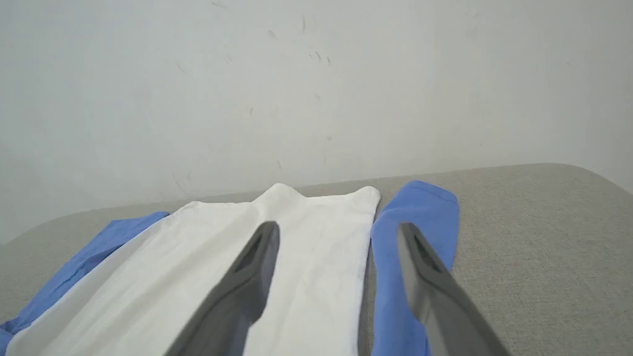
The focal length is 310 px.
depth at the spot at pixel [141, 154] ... 76.4cm
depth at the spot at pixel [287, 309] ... 27.6cm
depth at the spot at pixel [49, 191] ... 87.2cm
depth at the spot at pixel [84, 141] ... 77.1cm
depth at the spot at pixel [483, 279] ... 26.3cm
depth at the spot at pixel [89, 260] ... 42.0cm
